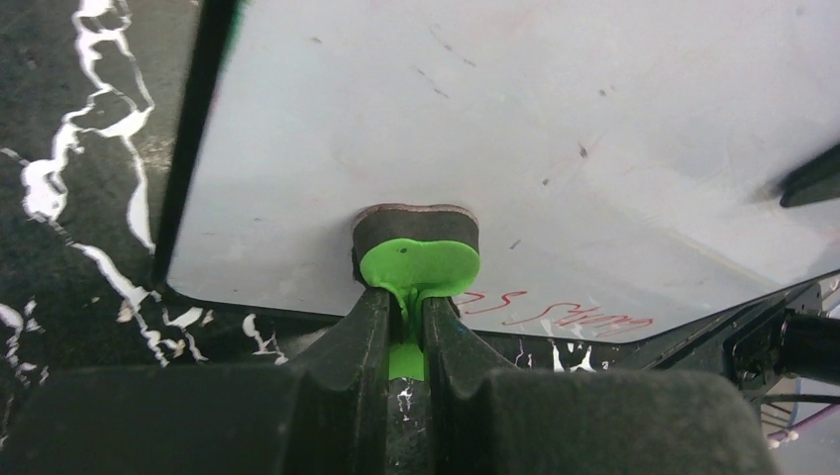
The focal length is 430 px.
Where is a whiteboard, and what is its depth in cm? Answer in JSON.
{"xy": [602, 119], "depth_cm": 10.8}
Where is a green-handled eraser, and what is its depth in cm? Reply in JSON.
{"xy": [415, 241], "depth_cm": 11.8}
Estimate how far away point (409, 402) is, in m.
0.220
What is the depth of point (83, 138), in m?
0.150
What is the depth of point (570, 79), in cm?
9.6
